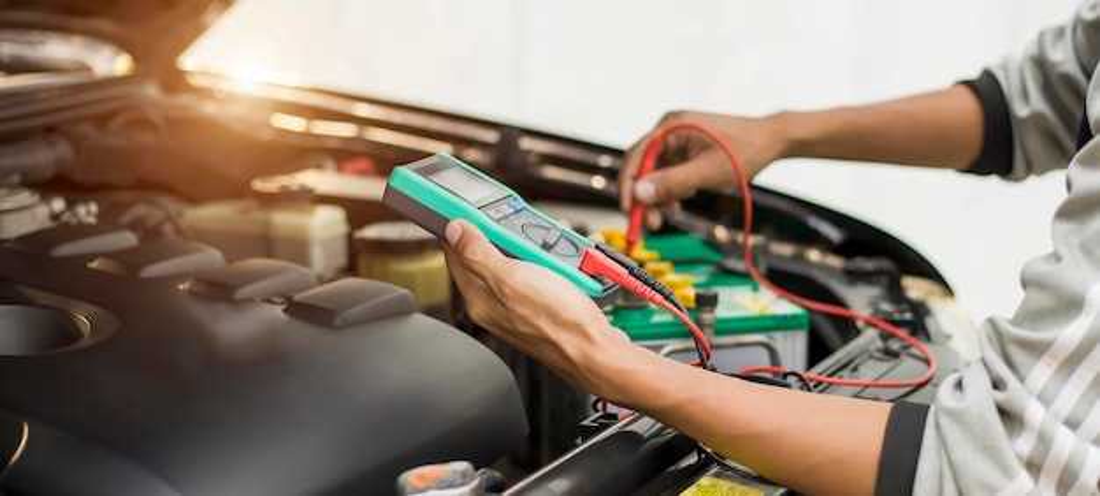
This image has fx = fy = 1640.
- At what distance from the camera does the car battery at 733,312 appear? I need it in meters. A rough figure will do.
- 1.3 m
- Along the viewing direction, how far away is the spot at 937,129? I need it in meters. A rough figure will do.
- 1.5 m
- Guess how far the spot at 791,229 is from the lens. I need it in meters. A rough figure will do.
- 1.7 m
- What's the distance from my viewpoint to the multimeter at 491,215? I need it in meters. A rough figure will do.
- 1.1 m
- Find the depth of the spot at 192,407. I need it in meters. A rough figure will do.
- 1.1 m
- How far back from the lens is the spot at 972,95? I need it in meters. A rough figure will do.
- 1.5 m
